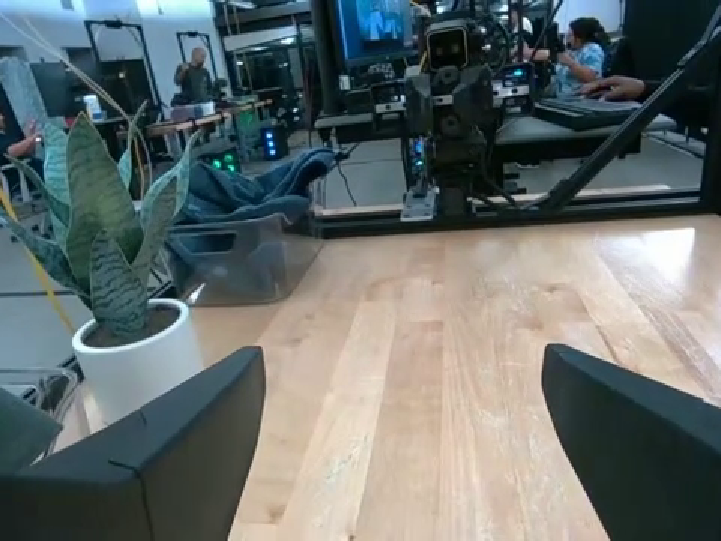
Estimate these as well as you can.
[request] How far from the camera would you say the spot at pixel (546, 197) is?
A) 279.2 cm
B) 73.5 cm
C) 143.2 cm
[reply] B
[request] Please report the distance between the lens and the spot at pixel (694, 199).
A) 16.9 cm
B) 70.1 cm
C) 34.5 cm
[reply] B
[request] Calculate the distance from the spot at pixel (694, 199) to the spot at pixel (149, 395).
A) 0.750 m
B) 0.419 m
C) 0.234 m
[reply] A
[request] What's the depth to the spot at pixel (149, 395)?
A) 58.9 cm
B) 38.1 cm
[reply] B
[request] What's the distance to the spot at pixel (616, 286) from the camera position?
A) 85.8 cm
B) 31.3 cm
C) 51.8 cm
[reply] C
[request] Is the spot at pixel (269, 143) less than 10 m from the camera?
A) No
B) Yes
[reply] B
